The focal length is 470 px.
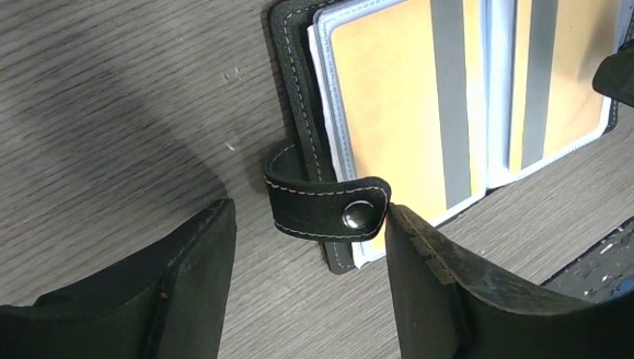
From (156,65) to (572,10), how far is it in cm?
14.6

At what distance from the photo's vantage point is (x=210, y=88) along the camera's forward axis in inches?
5.14

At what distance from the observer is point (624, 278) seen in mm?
320

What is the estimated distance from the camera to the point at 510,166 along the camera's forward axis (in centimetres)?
19.4

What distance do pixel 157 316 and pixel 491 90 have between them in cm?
13.9

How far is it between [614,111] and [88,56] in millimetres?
218

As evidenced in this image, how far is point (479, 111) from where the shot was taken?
171 millimetres

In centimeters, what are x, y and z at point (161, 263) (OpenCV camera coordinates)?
(-3.1, 1.6, 9.4)

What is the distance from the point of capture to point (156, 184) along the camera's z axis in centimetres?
13.7

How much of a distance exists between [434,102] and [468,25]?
2.7 centimetres

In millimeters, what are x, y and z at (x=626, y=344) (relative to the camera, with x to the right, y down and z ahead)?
(25, 13, 39)

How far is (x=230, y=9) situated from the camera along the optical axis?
0.123 meters

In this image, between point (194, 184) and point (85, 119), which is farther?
point (194, 184)

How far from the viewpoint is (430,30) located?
0.145 metres

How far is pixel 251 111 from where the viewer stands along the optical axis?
14.0cm

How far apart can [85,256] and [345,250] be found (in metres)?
0.087

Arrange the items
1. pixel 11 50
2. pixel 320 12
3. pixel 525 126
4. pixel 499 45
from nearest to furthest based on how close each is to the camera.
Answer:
pixel 11 50 → pixel 320 12 → pixel 499 45 → pixel 525 126

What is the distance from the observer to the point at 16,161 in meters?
0.117

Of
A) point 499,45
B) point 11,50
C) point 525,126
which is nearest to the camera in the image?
point 11,50

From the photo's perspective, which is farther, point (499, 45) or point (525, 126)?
point (525, 126)

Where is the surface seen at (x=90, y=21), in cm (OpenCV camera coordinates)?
(-5.4, -3.8, 11.0)

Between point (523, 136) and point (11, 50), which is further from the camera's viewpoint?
point (523, 136)

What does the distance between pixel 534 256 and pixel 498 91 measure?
4.80 inches
